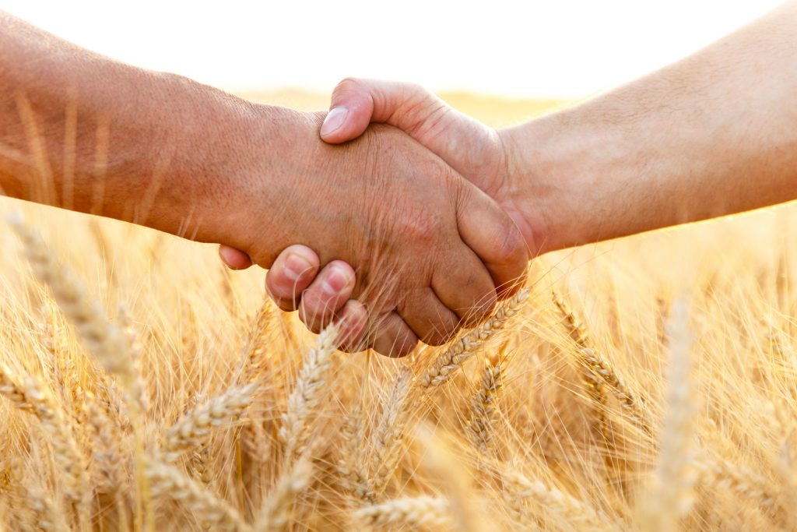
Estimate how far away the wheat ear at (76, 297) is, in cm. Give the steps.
Edge pixels: (8, 216), (142, 390)
Actual span ≈ 5.9 cm
Apparent span = √((142 − 8)² + (390 − 216)²) = 220 px
Focal length ≈ 1430 px
Distance = focal length × actual span ÷ apparent span = 1430 × 5.9 ÷ 220 = 38.4 cm
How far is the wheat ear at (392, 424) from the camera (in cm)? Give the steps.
Edge pixels: (405, 366), (373, 497)
Actual span ≈ 5.2 cm
Apparent span = √((405 − 373)² + (497 − 366)²) = 135 px
Distance = focal length × actual span ÷ apparent span = 1430 × 5.2 ÷ 135 = 55.1 cm
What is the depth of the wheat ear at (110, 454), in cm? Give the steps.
Edge pixels: (89, 393), (127, 531)
Actual span ≈ 4.7 cm
Apparent span = √((127 − 89)² + (531 − 393)²) = 143 px
Distance = focal length × actual span ÷ apparent span = 1430 × 4.7 ÷ 143 = 47.0 cm
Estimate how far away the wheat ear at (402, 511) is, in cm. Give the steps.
Edge pixels: (355, 511), (450, 511)
Actual span ≈ 2.8 cm
Apparent span = 450 − 355 = 95 px
Distance = focal length × actual span ÷ apparent span = 1430 × 2.8 ÷ 95 = 42.1 cm
